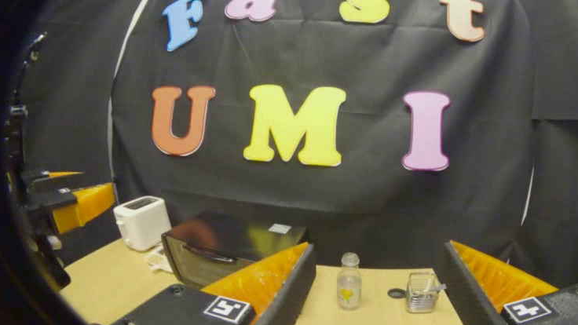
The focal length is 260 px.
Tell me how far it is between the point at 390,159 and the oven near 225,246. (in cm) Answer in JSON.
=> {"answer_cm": 59.9}
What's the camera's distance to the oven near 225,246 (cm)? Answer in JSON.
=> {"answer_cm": 55.4}
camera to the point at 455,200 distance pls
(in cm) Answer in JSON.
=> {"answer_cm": 73.4}
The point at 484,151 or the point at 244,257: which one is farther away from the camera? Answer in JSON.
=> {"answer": "point at 484,151"}
